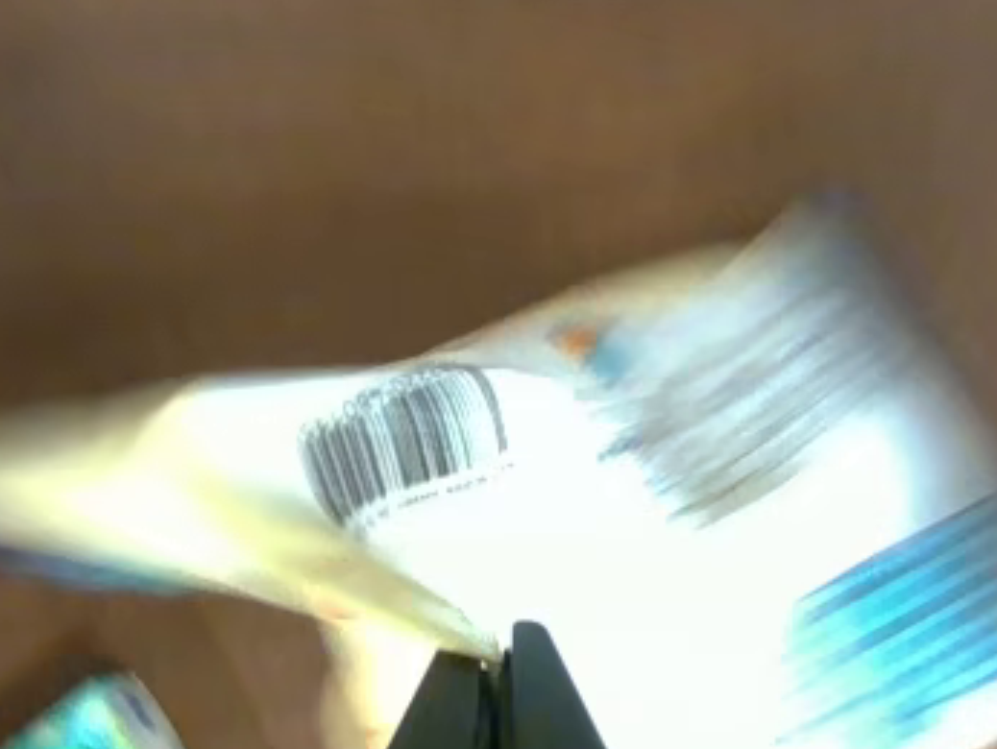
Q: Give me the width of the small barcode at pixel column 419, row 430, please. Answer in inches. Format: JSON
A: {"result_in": 1.1}
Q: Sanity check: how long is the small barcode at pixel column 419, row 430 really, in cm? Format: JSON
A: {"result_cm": 5.5}
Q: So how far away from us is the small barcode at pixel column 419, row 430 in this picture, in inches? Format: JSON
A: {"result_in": 10.1}
